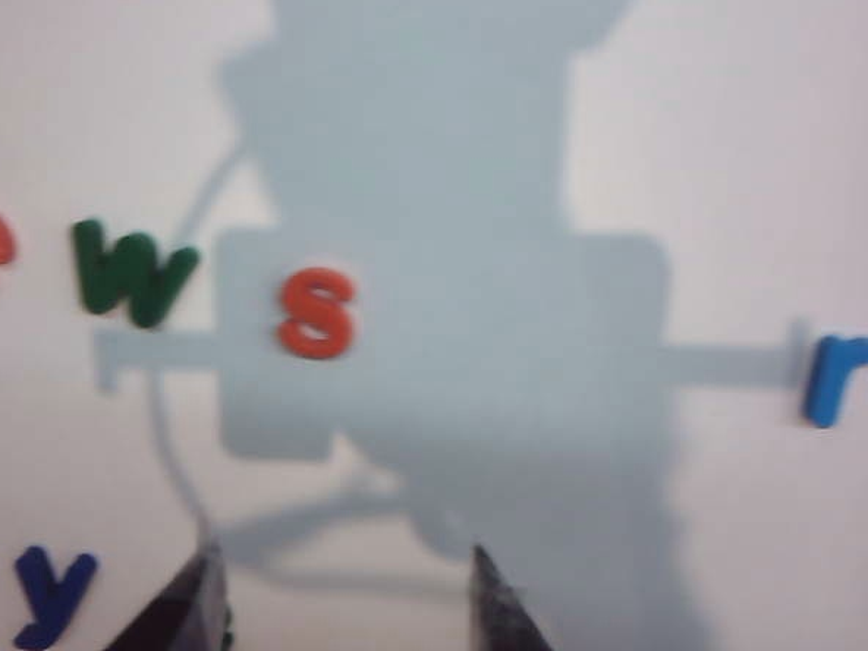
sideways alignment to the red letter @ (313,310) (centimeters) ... left by 1.8
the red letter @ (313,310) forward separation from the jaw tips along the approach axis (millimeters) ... 85
